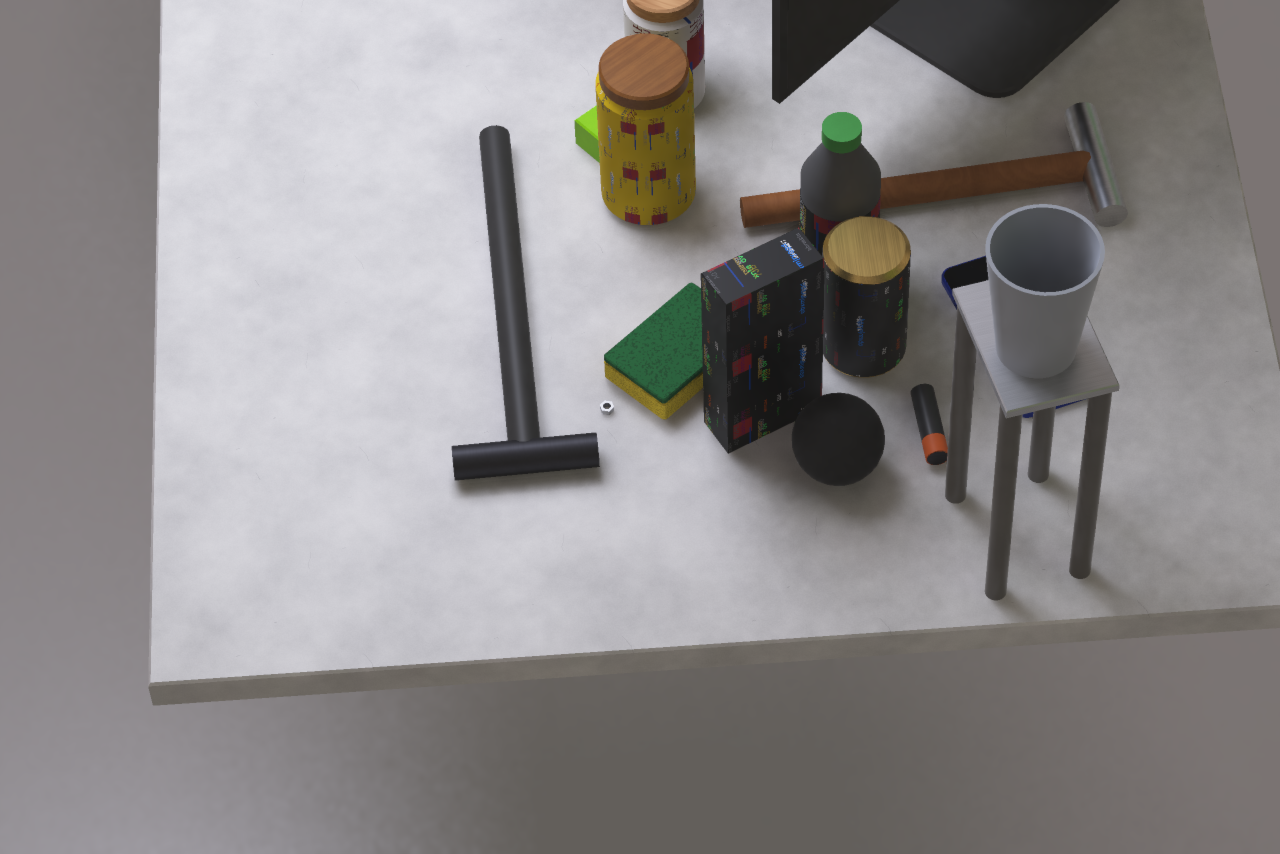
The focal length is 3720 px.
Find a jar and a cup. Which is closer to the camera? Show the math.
Jar: at (646, 129), depth ≈ 286.6 cm
Cup: at (1041, 286), depth ≈ 257.2 cm
Comparison: 257.2 < 286.6
Answer: cup
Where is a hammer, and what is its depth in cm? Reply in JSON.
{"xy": [987, 179], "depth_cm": 295.4}
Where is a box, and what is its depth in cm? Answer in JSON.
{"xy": [762, 338], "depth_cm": 273.8}
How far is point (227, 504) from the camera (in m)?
2.811
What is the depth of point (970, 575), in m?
2.753
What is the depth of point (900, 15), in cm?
308.1
